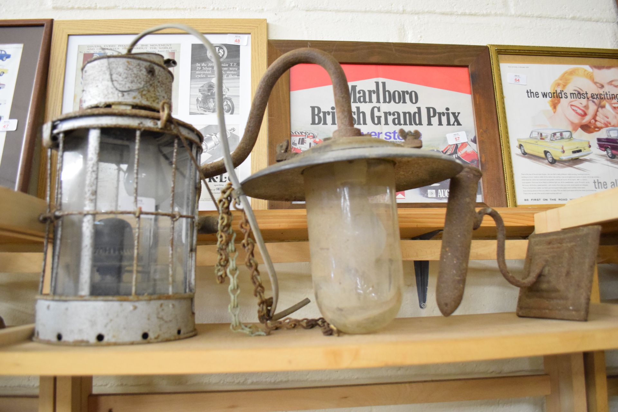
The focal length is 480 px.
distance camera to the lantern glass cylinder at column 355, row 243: 21.9 in.
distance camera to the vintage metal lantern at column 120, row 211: 22.6 in.
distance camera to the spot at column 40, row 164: 36.2 in.
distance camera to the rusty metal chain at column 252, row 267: 24.5 in.
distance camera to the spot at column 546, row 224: 31.4 in.
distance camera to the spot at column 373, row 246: 22.1 in.
